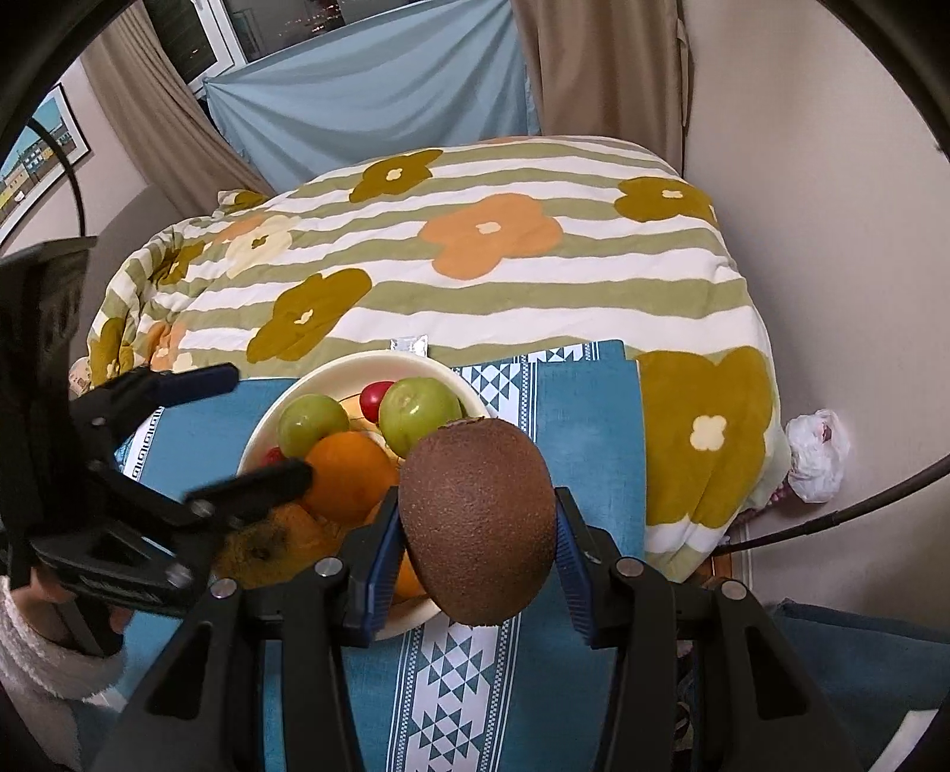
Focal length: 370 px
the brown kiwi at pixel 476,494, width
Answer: ~4.4 cm.
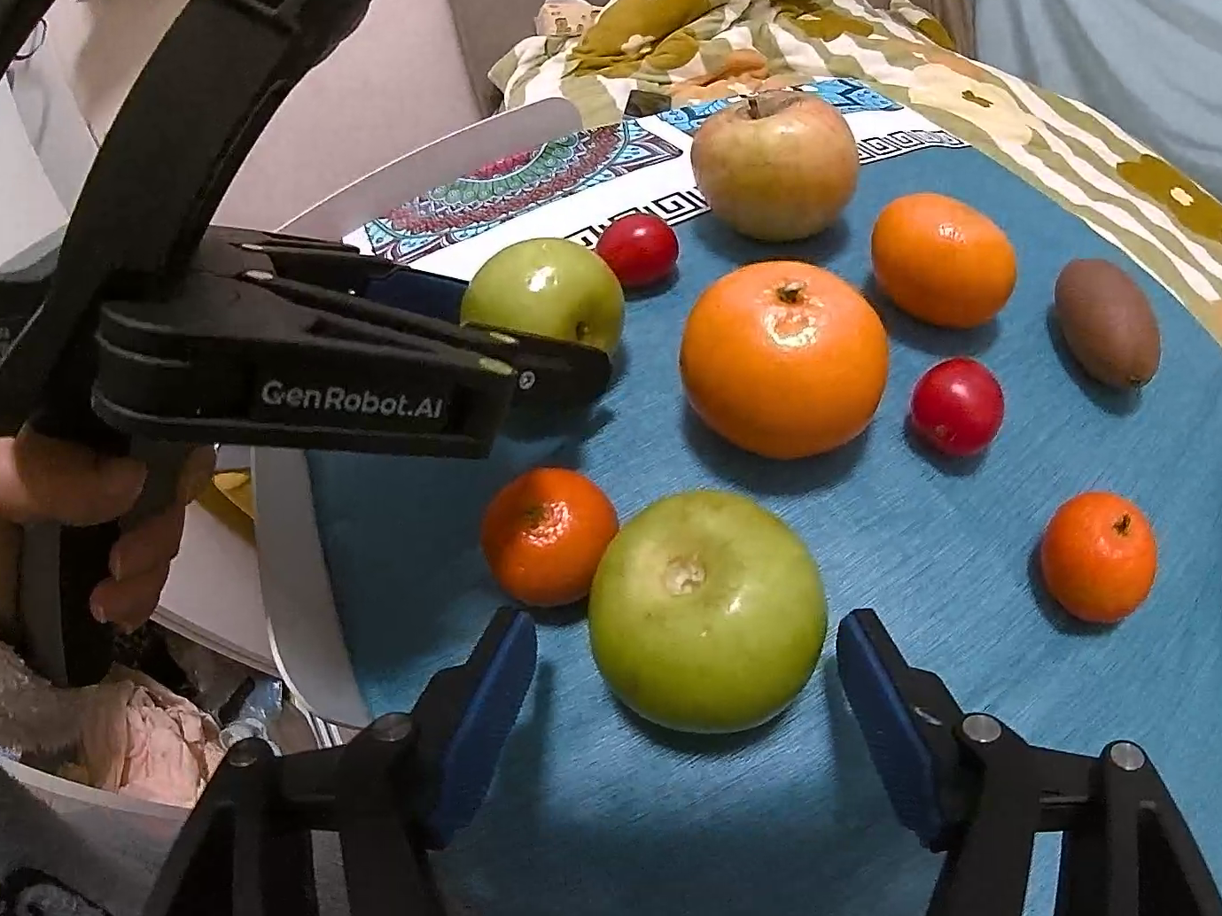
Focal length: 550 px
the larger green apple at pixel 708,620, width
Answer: ~4.7 cm.
